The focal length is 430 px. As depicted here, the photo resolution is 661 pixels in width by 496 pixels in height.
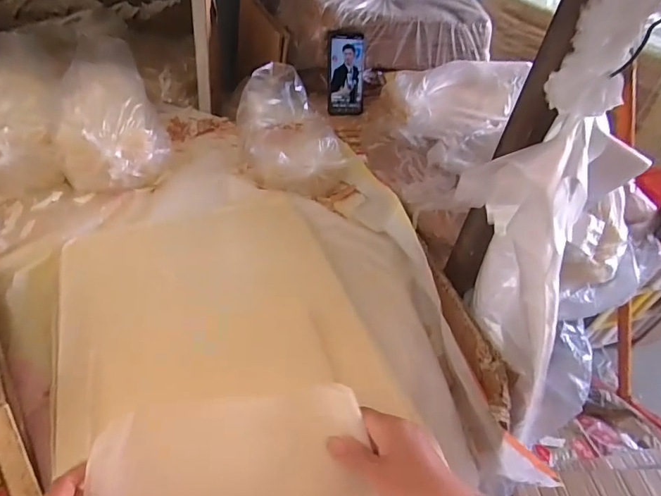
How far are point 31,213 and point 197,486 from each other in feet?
1.631

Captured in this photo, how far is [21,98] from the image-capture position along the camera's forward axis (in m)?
0.638

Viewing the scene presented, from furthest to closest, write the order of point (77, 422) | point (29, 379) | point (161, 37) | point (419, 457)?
point (161, 37)
point (29, 379)
point (77, 422)
point (419, 457)

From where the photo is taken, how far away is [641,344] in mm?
1567

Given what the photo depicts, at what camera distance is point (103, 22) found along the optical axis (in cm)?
108.7

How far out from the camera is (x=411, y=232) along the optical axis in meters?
0.608

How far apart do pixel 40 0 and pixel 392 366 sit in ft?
5.881

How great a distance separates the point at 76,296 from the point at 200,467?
27.8 cm

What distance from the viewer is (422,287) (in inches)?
24.80

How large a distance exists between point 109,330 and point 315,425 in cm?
25.6

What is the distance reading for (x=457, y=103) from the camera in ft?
3.110

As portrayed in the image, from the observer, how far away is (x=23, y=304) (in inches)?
20.06

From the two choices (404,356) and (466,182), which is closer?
(466,182)

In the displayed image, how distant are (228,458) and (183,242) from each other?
326 mm

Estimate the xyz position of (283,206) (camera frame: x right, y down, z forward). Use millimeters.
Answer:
(-75, -64, 676)

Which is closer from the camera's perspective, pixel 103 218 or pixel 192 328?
pixel 192 328

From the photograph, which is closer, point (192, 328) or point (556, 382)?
point (192, 328)

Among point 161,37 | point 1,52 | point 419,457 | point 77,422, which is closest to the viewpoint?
point 419,457

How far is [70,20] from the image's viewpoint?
106.6 cm

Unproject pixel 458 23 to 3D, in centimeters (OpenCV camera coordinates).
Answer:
(27.9, -49.5, 98.9)

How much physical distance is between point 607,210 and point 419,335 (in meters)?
0.293

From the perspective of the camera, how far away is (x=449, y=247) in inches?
24.61

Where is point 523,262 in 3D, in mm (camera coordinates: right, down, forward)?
(174, 13, 414)
